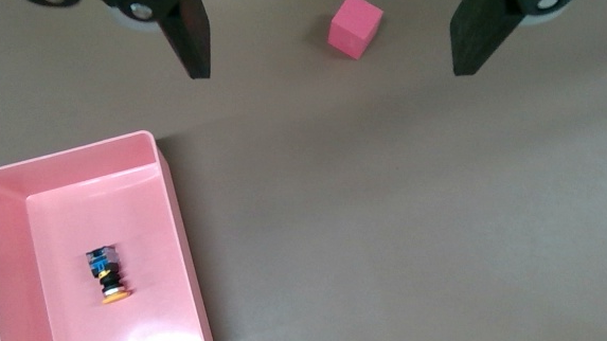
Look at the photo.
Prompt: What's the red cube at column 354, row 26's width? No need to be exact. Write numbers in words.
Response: sixty-seven millimetres

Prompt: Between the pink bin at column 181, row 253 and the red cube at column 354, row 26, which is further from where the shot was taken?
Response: the red cube

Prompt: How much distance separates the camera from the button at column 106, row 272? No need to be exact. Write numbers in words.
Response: five hundred seventy-six millimetres

